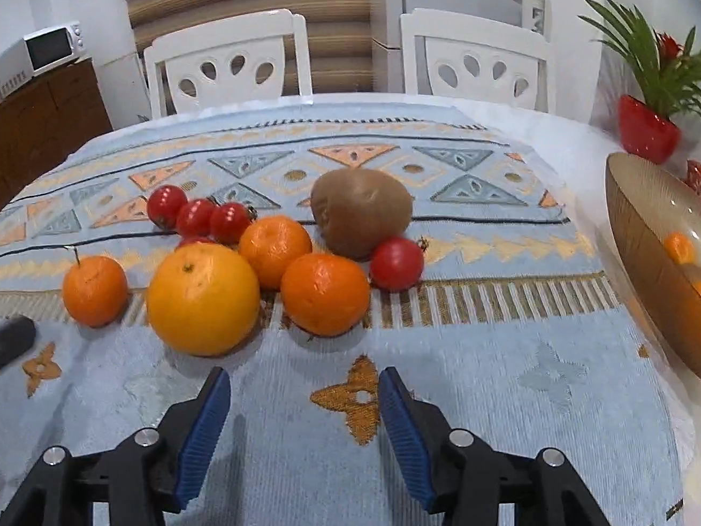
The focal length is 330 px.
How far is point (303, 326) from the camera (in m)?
0.154
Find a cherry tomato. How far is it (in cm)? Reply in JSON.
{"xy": [397, 259], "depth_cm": 16.4}
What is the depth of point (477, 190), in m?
0.232
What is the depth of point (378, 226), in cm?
17.2
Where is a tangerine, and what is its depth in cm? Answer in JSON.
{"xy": [323, 288], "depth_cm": 14.4}
